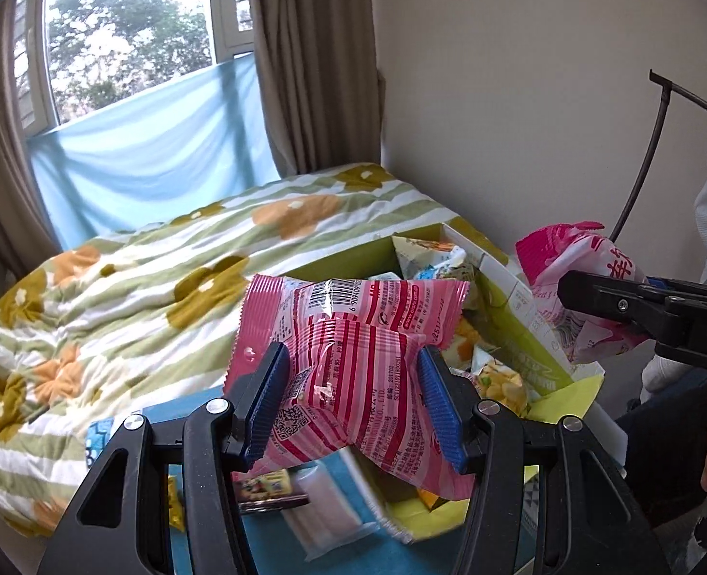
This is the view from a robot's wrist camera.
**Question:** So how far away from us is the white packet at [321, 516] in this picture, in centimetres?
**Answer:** Roughly 23 cm

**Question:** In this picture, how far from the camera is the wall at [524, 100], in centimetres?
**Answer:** Roughly 62 cm

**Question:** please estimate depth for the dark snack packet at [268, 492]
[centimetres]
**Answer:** Roughly 21 cm

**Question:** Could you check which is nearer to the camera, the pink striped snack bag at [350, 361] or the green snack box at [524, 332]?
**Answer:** The pink striped snack bag

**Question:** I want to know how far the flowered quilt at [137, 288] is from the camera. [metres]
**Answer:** Roughly 0.74 m

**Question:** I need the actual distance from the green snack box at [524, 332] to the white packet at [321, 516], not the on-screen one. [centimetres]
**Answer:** Roughly 30 cm

